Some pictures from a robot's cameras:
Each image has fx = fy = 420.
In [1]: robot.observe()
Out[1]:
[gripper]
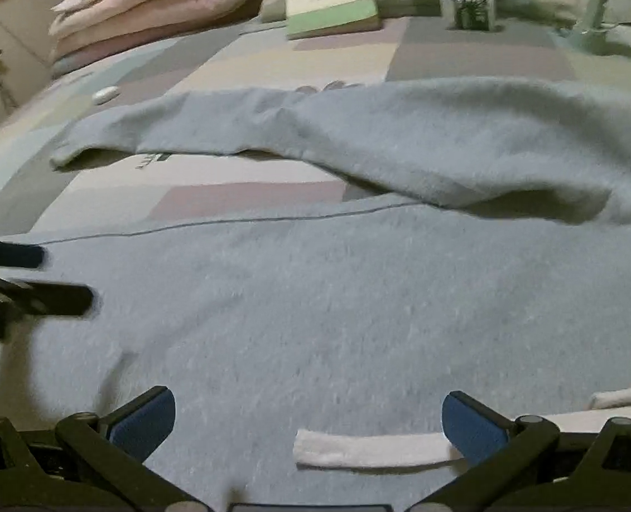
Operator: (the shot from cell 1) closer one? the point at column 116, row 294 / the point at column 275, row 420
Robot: The point at column 275, row 420.
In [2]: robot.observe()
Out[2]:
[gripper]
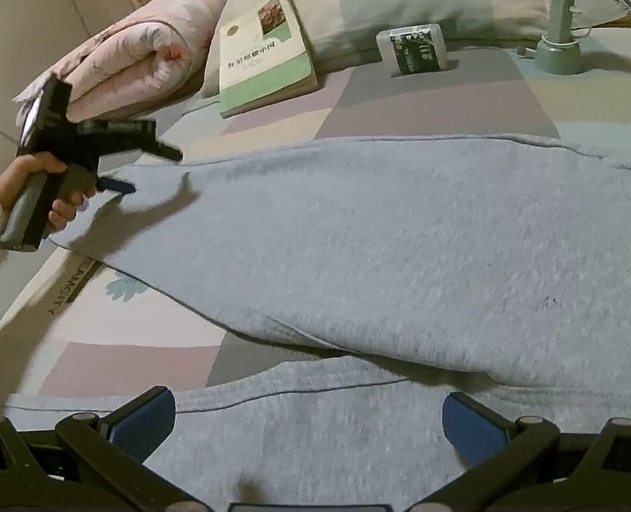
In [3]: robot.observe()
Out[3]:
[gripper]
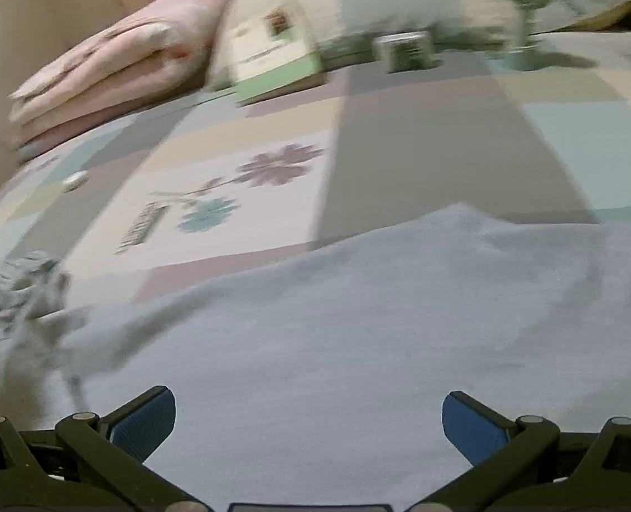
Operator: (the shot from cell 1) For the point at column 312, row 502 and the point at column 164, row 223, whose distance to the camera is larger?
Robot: The point at column 164, row 223.
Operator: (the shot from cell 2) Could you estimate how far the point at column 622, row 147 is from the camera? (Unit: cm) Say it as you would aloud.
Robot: Twenty-seven centimetres.
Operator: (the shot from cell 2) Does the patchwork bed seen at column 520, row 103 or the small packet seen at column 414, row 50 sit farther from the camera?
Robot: The small packet.
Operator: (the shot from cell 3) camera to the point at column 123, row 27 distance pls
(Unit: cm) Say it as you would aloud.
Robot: Ninety-one centimetres.
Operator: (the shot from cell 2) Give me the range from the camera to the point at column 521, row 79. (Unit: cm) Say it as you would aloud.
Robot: Forty-two centimetres.
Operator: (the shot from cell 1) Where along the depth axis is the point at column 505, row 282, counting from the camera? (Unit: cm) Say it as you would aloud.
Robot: Twenty-two centimetres.
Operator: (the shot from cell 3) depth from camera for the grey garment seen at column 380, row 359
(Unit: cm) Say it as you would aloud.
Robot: Twenty-four centimetres.
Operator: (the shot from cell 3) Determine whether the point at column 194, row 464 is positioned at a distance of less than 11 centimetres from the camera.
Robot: No.
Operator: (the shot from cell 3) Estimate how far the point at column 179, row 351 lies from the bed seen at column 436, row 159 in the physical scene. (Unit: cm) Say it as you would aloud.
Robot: Thirty centimetres.
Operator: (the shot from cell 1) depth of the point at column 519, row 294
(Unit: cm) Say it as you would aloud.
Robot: Twenty-one centimetres.
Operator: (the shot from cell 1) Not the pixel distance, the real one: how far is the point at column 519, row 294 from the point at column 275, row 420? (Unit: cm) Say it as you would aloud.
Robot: Fifteen centimetres.
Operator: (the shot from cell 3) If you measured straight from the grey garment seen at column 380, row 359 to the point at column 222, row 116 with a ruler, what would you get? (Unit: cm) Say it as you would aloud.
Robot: Sixty-two centimetres.
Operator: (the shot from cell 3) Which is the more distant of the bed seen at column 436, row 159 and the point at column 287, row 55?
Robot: The point at column 287, row 55.
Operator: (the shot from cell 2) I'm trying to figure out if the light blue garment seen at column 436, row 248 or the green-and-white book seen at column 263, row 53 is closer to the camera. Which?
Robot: The light blue garment.
